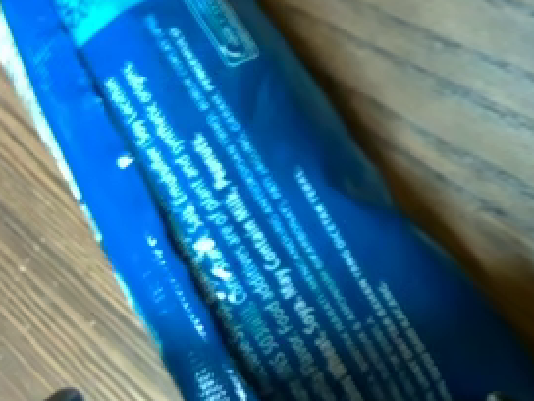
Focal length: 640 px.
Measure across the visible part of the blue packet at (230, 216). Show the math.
Actual span ≈ 4.3 cm
Edge pixels: (127, 297), (345, 129)
Span in the image = sqrt((345 - 127)^2 + (297 - 129)^2) = 275 px
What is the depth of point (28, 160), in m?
0.164
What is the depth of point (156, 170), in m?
0.094
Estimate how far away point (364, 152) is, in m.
0.114
